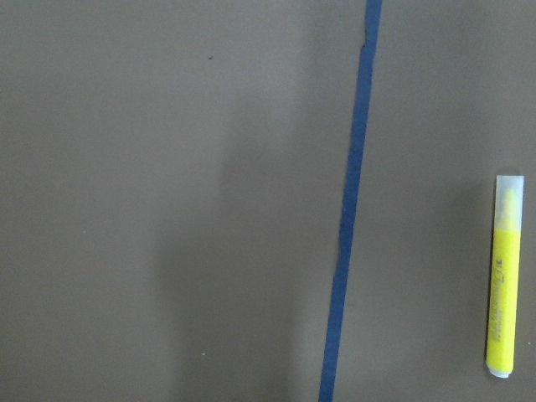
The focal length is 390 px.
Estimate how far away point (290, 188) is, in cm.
27.7
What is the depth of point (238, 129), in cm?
27.9
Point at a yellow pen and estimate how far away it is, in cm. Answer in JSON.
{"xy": [508, 193], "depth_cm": 25.1}
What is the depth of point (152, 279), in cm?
29.4
